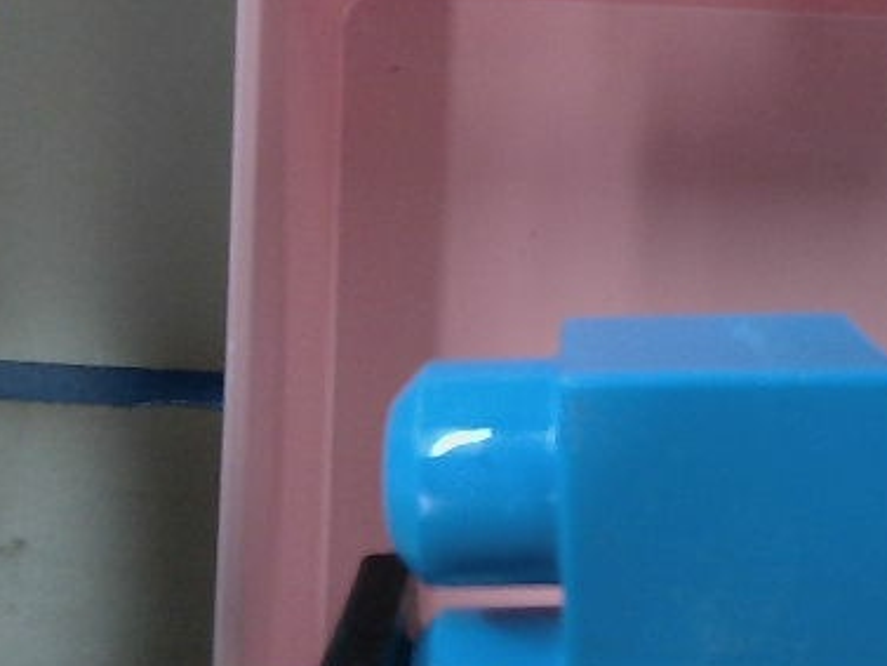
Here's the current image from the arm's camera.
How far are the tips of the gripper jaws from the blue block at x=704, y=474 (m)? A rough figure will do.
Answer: about 0.05 metres
